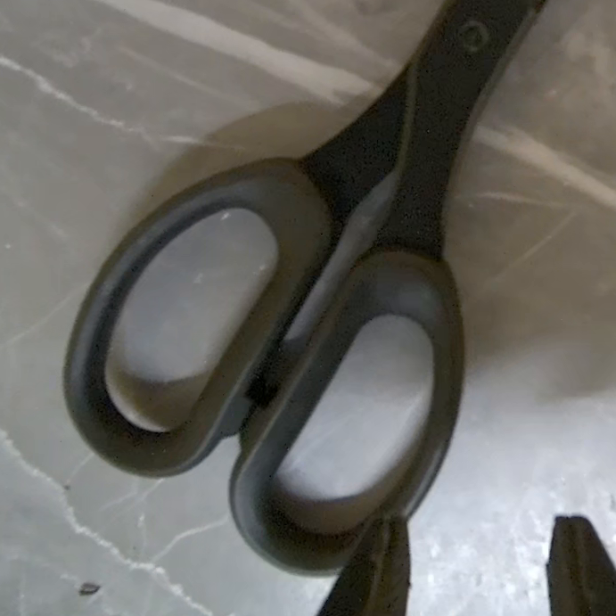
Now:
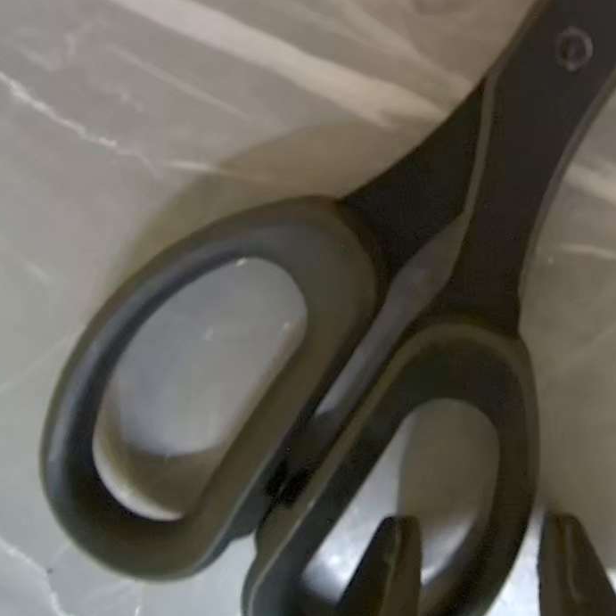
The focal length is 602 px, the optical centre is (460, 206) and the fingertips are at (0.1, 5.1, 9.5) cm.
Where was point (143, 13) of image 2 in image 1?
[145, 20]
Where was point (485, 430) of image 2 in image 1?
[421, 339]
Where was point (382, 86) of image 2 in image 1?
[333, 71]
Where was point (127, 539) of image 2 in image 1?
[134, 444]
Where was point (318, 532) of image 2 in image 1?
[290, 430]
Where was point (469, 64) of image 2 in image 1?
[398, 52]
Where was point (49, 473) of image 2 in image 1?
[71, 392]
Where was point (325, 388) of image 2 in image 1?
[293, 312]
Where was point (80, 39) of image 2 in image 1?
[94, 41]
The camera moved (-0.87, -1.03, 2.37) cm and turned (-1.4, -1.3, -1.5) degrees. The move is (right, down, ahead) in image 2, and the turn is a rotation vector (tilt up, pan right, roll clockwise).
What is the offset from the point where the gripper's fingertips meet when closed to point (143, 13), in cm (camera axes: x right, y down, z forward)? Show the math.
Same point in image 1: (145, 20)
Lens distortion: small, but non-square pixels can throw off triangulation
Estimated depth ≈ 8.7 cm
Right of the camera ≈ -4.6 cm
Down from the camera ≈ -2.6 cm
From the fingertips = (right, down, depth) - fingertips = (-4.6, -2.6, 8.7) - (0.1, 5.1, 9.5) = (-4.7, -7.7, -0.8) cm
Would the fingertips close on that exact spot? no
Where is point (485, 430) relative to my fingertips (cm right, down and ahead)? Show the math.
Same point in image 1: (421, 339)
Lens distortion: small
Corrected for the turn = (421, 339) rotated by (1.4, 1.3, 1.5) degrees = (432, 323)
Disparity in y = 323 - 430 = -107 px
Pixels from centre = 323 - 206 = 117 px
Depth = (focal length * move down - pixels from centre * move ahead) / disparity = (602 * (-1.03) - 117 * 2.37) / (-107) = (-620.06 - 277.29) / (-107) = -897.35 / (-107) = 8.4 cm
Right of the camera ≈ 0.3 cm
Down from the camera ≈ 2.9 cm
From the fingertips = (right, down, depth) - fingertips = (0.3, 2.9, 8.4) - (0.1, 5.1, 9.5) = (0.2, -2.2, -1.1) cm
Would the fingertips close on that exact spot? no
